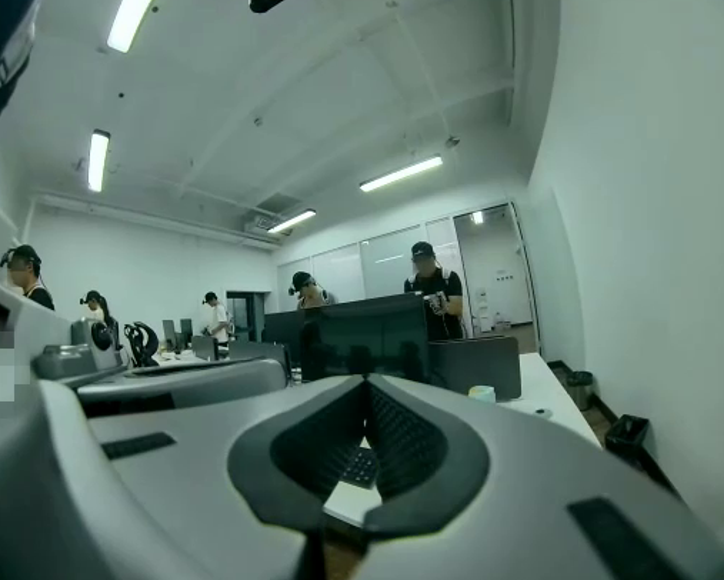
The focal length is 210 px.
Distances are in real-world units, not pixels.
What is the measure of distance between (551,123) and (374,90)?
6.169 ft

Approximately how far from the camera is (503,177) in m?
2.42

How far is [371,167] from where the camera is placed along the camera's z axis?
133.96 inches

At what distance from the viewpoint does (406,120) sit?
85.38 inches

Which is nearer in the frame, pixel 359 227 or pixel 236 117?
pixel 236 117

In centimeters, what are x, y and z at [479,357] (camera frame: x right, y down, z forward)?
(42.7, 25.7, 72.2)

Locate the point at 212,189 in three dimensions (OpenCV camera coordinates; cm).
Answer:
(-282.0, -181.4, 332.1)

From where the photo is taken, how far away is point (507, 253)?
267.1cm

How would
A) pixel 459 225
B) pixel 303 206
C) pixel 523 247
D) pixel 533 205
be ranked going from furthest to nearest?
pixel 303 206
pixel 459 225
pixel 523 247
pixel 533 205

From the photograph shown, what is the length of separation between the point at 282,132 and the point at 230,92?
89.3 centimetres

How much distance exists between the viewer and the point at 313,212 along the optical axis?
10.840ft

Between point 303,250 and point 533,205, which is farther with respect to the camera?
point 303,250

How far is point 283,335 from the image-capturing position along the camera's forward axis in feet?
5.25

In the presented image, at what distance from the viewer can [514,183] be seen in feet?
7.69

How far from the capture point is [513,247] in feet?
8.60

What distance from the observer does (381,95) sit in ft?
6.38

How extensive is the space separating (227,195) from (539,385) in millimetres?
4988

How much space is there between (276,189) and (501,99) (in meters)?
3.72

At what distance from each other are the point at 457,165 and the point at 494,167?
0.55 meters

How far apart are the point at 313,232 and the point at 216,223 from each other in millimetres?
2093

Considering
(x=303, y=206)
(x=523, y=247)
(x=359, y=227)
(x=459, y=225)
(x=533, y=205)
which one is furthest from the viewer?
(x=303, y=206)

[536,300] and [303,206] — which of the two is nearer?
[536,300]

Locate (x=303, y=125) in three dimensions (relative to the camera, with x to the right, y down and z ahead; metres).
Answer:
(-0.790, -2.128, 2.309)
